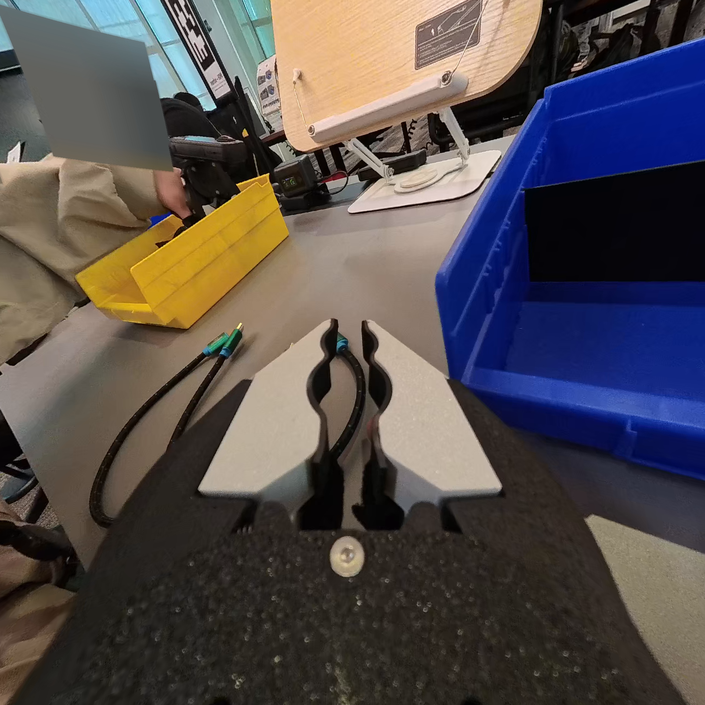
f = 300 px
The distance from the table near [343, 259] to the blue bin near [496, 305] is 27.0 cm.
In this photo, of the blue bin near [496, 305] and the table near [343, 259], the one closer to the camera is the blue bin.
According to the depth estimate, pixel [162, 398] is 32.1 cm from the camera.
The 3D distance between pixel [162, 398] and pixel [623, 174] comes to 41.9 cm.
